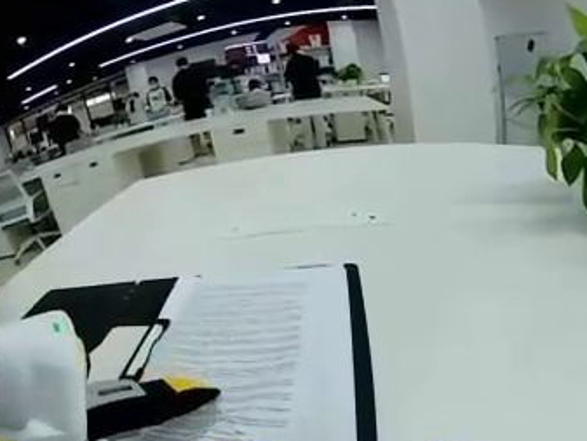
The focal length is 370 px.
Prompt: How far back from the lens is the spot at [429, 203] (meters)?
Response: approx. 0.630 meters

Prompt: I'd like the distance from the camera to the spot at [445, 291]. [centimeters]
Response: approx. 38.3 centimeters

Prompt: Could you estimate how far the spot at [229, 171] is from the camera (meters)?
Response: approx. 1.039 meters

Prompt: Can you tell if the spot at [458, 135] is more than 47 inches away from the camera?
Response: yes

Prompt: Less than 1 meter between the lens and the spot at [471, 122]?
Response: no

